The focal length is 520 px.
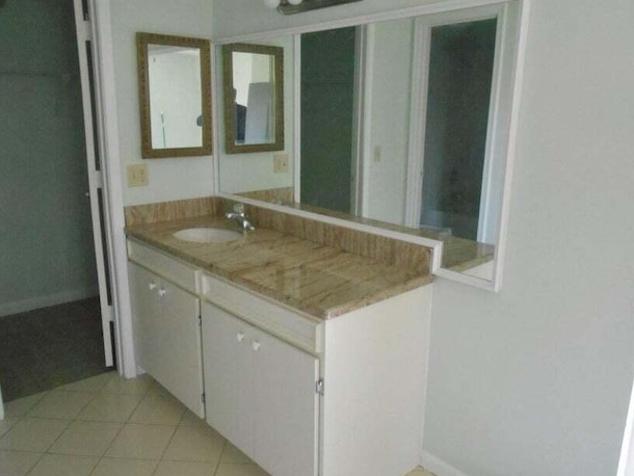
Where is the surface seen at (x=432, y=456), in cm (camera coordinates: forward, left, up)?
(205, -46, -86)

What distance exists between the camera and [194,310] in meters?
2.16

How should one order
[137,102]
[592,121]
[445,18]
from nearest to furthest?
[592,121] < [445,18] < [137,102]

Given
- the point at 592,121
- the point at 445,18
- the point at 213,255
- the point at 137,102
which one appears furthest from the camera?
the point at 137,102

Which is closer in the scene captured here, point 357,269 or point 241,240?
point 357,269

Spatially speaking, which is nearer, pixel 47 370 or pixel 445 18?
pixel 445 18

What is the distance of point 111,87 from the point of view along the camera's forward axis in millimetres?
2440

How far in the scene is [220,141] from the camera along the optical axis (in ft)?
9.31

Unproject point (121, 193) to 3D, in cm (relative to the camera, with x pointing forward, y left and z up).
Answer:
(257, 96, 22)

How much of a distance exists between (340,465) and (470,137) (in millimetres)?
1181

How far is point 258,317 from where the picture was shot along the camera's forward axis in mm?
1847

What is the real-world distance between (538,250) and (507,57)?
1.96 ft

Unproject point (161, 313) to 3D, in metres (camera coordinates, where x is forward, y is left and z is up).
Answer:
(2.43, 0.72, -0.35)

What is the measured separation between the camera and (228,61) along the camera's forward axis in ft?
8.82

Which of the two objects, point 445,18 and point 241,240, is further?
point 241,240

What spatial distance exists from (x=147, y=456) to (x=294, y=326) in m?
1.02

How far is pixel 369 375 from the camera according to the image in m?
1.76

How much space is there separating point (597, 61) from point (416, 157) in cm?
68

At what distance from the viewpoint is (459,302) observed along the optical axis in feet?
6.07

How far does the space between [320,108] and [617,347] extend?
146 centimetres

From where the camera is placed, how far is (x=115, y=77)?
2.46 m

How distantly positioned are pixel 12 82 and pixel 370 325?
9.67 ft

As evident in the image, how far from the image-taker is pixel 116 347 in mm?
2777
